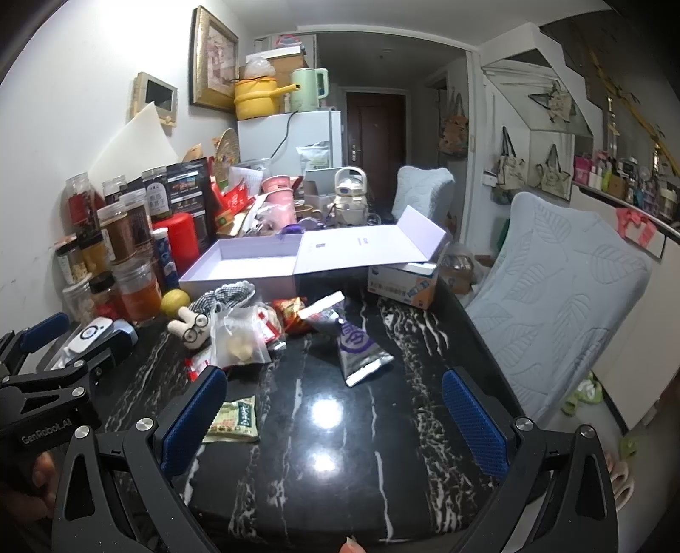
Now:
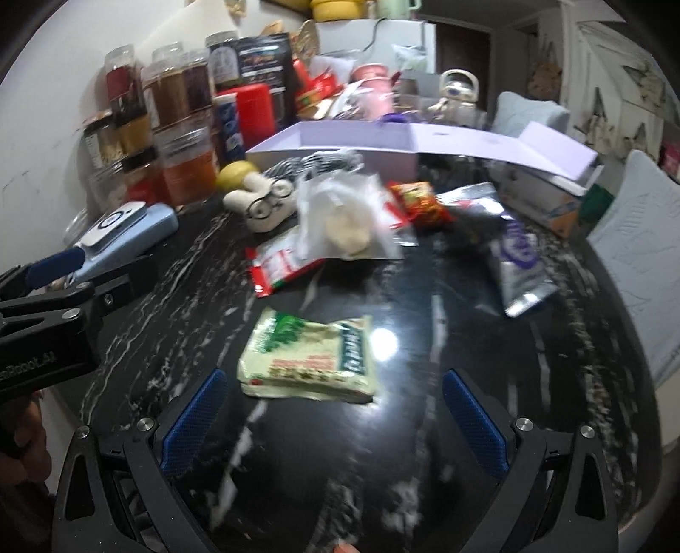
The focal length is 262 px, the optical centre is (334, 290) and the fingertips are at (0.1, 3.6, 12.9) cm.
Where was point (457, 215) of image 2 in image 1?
[313, 324]
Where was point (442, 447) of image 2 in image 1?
[297, 462]
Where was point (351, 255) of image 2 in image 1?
[243, 362]
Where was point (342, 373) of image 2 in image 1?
[239, 426]
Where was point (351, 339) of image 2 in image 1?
[244, 409]
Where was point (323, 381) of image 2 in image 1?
[229, 431]
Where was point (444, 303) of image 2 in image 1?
[301, 384]
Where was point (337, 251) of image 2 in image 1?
[235, 360]
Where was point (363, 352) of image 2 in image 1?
[250, 416]
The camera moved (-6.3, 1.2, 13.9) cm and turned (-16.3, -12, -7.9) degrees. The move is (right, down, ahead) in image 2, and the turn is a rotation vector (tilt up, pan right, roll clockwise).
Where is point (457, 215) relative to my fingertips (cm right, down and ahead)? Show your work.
Same point in image 1: (313, 324)
Lens distortion: too large to triangulate
Depth ~ 20.5 cm
Right of the camera ~ 10.7 cm
Down from the camera ~ -6.5 cm
Offset = (right, down, depth) - fingertips = (10.7, -6.5, 20.5) - (0.1, 3.6, 12.9) = (10.6, -10.1, 7.6) cm
If I closed now, would that point be between the fingertips? no
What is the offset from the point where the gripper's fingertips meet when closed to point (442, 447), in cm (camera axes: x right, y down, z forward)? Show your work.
Same point in image 1: (297, 462)
Lens distortion: too large to triangulate
Depth ~ 11.3 cm
Right of the camera ~ 5.8 cm
Down from the camera ~ 8.4 cm
Offset = (right, down, depth) - fingertips = (5.8, 8.4, 11.3) - (0.1, 3.6, 12.9) = (5.7, 4.8, -1.6) cm
If I closed now, would that point be between the fingertips? no
